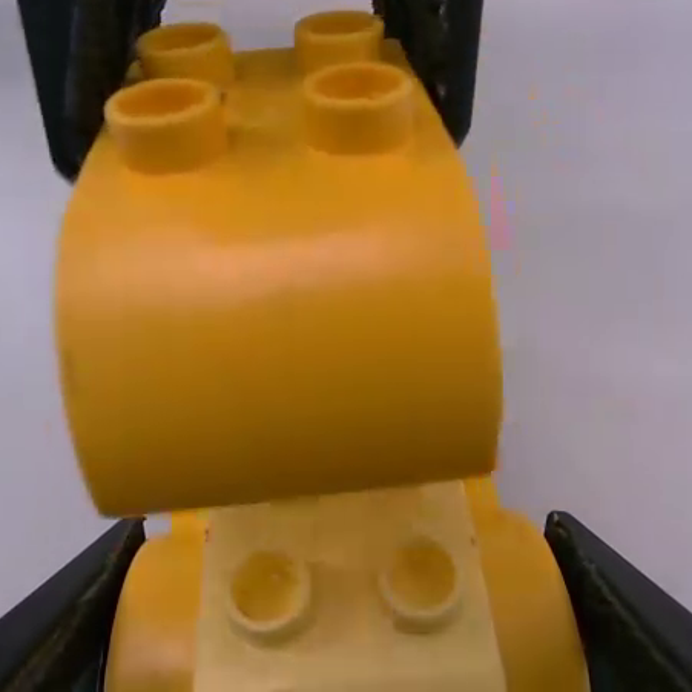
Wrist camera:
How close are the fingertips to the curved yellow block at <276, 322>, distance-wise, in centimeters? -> 6.1 cm
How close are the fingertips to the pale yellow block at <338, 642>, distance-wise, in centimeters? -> 3.4 cm
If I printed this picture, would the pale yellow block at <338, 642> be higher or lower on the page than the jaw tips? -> lower
